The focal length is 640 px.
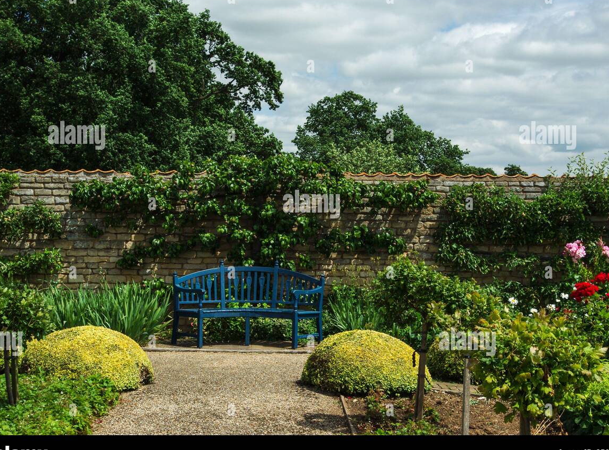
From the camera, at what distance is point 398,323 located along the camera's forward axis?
503 cm

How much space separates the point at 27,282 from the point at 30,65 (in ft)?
27.3

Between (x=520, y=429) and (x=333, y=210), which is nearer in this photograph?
(x=520, y=429)

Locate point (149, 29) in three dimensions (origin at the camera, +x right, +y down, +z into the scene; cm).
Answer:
(-405, -511, 1678)

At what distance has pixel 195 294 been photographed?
845cm

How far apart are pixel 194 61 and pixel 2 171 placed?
10.1 metres

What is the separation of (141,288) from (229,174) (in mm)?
2063

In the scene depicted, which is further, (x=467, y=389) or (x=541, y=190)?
(x=541, y=190)

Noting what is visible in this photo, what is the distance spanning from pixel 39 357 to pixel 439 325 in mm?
3476

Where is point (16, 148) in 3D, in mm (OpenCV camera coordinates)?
(-6971, -1853, 15541)

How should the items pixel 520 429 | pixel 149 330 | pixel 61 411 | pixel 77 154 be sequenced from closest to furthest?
pixel 520 429
pixel 61 411
pixel 149 330
pixel 77 154

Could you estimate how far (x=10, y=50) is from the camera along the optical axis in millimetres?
15250

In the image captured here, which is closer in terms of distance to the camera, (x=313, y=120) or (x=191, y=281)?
(x=191, y=281)

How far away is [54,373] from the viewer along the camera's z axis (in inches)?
214

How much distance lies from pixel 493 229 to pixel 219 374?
4952 mm

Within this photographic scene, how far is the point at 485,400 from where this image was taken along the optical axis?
5385 millimetres

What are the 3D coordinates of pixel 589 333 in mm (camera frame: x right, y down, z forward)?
(2825, 1074, 6295)

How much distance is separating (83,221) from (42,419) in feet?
18.2

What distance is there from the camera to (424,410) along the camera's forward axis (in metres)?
4.87

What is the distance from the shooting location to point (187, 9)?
1811 cm

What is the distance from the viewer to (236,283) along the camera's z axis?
8.60 metres

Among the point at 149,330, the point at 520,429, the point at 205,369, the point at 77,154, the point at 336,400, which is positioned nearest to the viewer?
the point at 520,429

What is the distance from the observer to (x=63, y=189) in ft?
31.0
